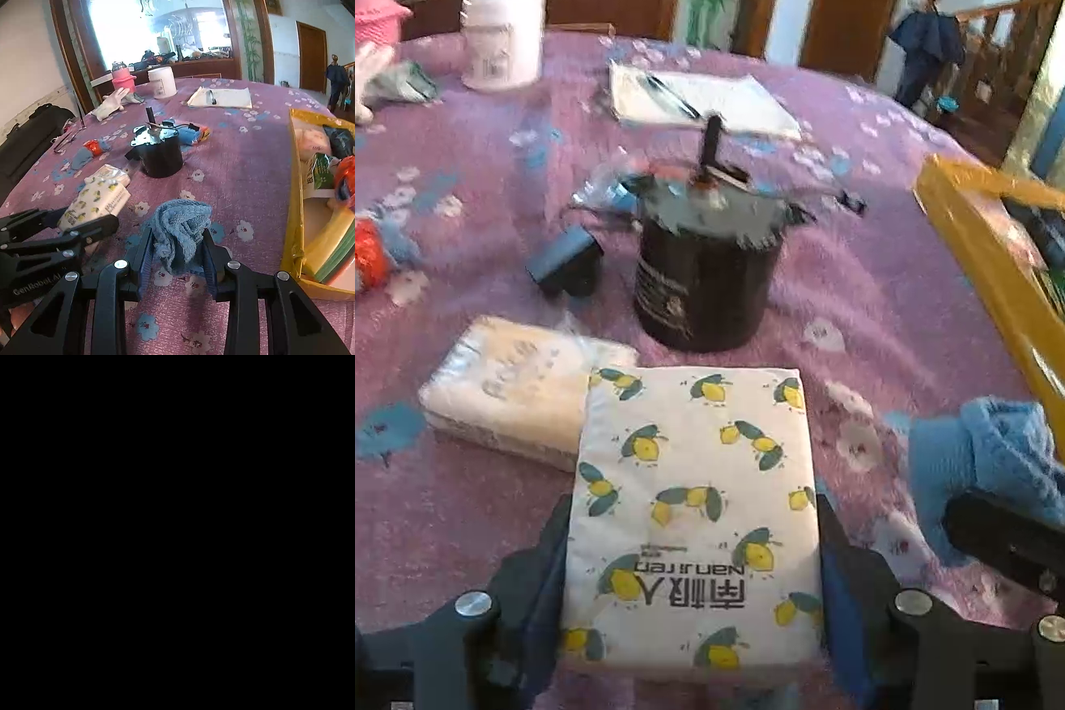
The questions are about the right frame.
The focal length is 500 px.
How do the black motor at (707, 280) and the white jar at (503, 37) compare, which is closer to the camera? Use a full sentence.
Of the black motor at (707, 280) and the white jar at (503, 37), the lower depth value goes to the black motor.
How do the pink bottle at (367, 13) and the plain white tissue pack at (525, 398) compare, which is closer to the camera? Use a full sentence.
Of the pink bottle at (367, 13) and the plain white tissue pack at (525, 398), the lower depth value goes to the plain white tissue pack.
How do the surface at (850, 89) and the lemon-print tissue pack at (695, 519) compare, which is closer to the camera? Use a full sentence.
Of the surface at (850, 89) and the lemon-print tissue pack at (695, 519), the lower depth value goes to the lemon-print tissue pack at (695, 519).
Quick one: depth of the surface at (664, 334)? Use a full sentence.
From the viewpoint of this photo, the surface at (664, 334) is 200 mm away.
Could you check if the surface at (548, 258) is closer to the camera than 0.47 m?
Yes
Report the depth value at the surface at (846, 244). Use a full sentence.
Looking through the camera, the surface at (846, 244) is about 293 mm away.
